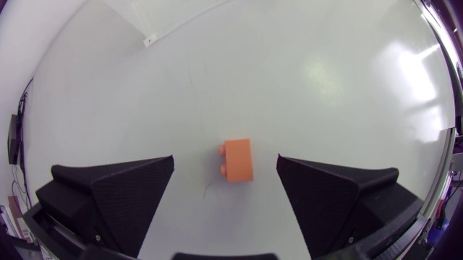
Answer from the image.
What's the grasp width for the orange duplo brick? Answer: About 2.1 cm.
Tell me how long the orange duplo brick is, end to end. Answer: About 3.2 cm.
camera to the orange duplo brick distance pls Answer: About 11.5 cm.
